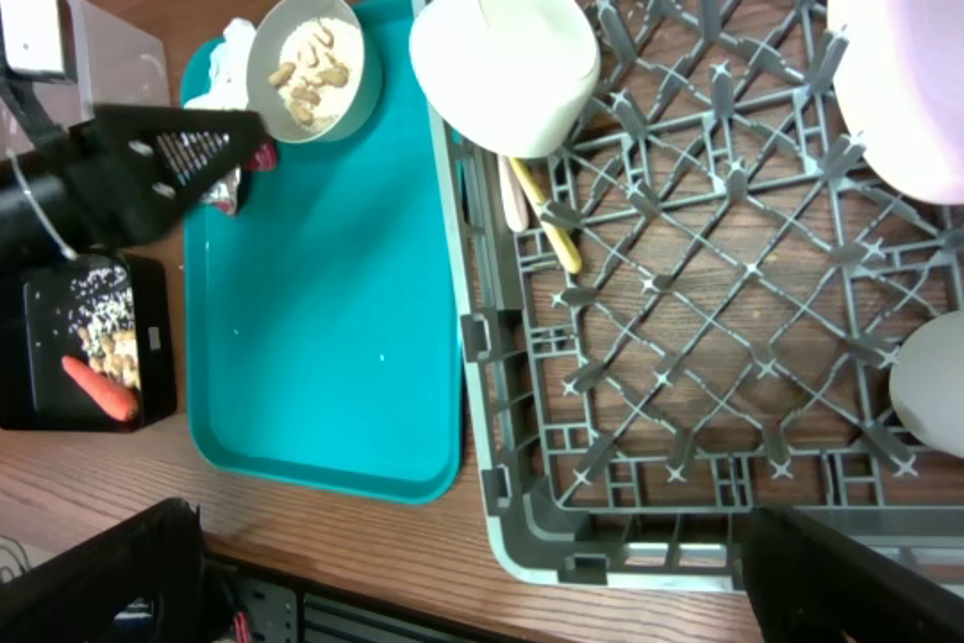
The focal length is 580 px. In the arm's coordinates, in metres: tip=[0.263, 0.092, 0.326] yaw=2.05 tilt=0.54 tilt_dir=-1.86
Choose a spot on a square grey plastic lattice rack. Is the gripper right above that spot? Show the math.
Square grey plastic lattice rack: at (677, 372)
Where the gripper would land: (661, 344)
Gap right in the picture ≈ 0.011 m
Gap up in the picture ≈ -0.018 m
Picture right, in the arm's axes = (cos(yaw), sin(yaw)) = (cos(2.05), sin(2.05)) = (-0.461, 0.887)
Picture up, in the arm's axes = (-sin(yaw), cos(yaw)) = (-0.887, -0.461)
Move = gap right · picture right + gap up · picture up = 0.011 · (-0.461, 0.887) + (-0.018) · (-0.887, -0.461) = (0.011, 0.018) m
New position = tip + move = (0.263, 0.092) + (0.011, 0.018) = (0.274, 0.110) m
Distance to move = √(0.011² + 0.018²) = 0.021 m
Lined up (within 0.02 m)? 0.021 ≥ 0.02, so no
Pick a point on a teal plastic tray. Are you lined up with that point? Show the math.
Teal plastic tray: at (324, 349)
Where the gripper would land: (661, 344)
Gap right in the picture ≈ -0.291 m
Gap up in the picture ≈ -0.019 m
Picture right, in the arm's axes = (cos(yaw), sin(yaw)) = (cos(2.05), sin(2.05)) = (-0.461, 0.887)
Picture up, in the arm's axes = (-sin(yaw), cos(yaw)) = (-0.887, -0.461)
Move = gap right · picture right + gap up · picture up = -0.291 · (-0.461, 0.887) + (-0.019) · (-0.887, -0.461) = (0.151, -0.249) m
New position = tip + move = (0.263, 0.092) + (0.151, -0.249) = (0.414, -0.157) m
Distance to move = √(0.151² + (-0.249)²) = 0.291 m
Lined up (within 0.02 m)? 0.291 ≥ 0.02, so no
